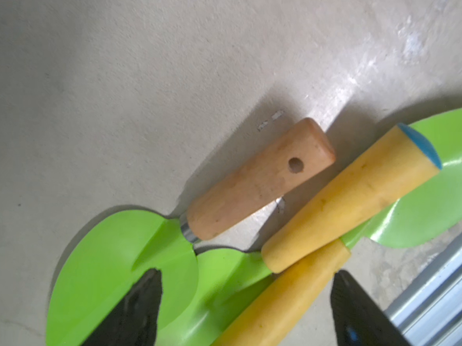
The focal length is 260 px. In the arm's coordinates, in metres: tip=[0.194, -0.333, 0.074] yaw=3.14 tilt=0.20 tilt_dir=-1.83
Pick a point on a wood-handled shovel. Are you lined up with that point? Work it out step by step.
Wood-handled shovel: at (260, 183)
Going straight down, the gripper lands at: (248, 218)
Error right in the image ≈ 0.006 m
Error up in the image ≈ 0.020 m
Image right, in the arm's axes = (cos(yaw), sin(yaw)) = (cos(3.14), sin(3.14)) = (-1.000, 0.002)
Image up, in the arm's axes = (-sin(yaw), cos(yaw)) = (-0.002, -1.000)
Move = error right × image right + error up × image up = 0.006 × (-1.000, 0.002) + 0.020 × (-0.002, -1.000) = (-0.006, -0.020) m
New position = tip + move = (0.194, -0.333) + (-0.006, -0.020) = (0.188, -0.353) m
Length of the move = √((-0.006)² + (-0.020)²) = 0.021 m
Lined up (within 0.02 m)? 0.021 ≥ 0.02, so no
